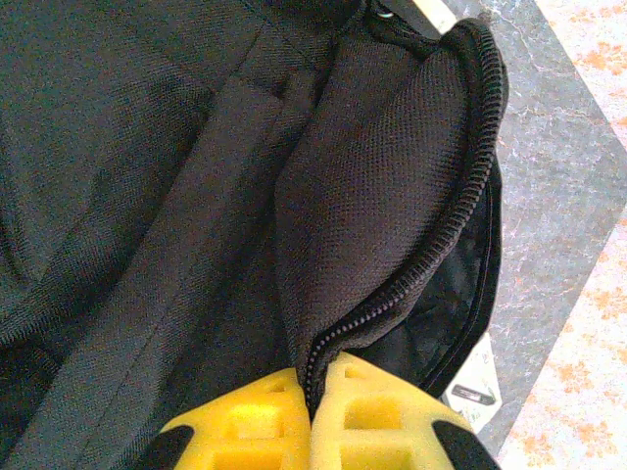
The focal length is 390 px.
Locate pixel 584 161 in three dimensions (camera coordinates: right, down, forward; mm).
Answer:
(388, -106, 537)

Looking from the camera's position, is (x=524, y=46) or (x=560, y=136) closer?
(x=524, y=46)

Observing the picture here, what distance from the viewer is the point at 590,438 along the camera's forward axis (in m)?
0.61

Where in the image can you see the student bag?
[392,186]

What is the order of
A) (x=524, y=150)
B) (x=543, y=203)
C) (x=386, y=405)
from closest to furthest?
(x=386, y=405) → (x=524, y=150) → (x=543, y=203)

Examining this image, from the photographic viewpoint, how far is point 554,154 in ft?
1.63

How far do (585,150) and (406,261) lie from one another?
59.7 centimetres

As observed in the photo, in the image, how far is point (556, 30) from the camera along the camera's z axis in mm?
428

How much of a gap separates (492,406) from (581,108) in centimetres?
41.4

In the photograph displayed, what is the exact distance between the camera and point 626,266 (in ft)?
2.15

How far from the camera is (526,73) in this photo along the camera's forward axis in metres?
0.42

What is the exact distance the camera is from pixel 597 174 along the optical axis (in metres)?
0.57

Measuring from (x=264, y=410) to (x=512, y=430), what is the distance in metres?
0.77

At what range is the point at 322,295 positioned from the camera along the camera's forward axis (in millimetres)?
76

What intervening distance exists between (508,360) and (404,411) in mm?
618

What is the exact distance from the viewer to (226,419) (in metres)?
0.07

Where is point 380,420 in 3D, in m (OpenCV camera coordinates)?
(0.013, 0.034, 0.071)

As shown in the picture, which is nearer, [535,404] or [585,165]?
[585,165]
